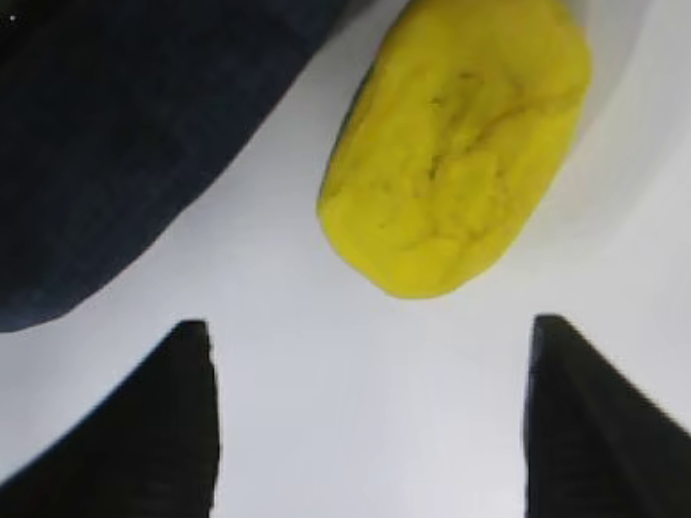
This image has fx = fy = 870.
Operator: I'd like to know the vertical offset, gripper frame, from my fingers' line to the lemon located at (459,133). In m, please. Count down as positive.
Robot: -0.005
Operator: To get my fingers lined up with the lemon located at (459,133), which way and how far do I move sideways? In m, please. Use signs: + is right.
Robot: 0.023
Operator: How far should the end effector advance along its axis to be level with the lemon located at (459,133)? In m, please.
Robot: 0.082
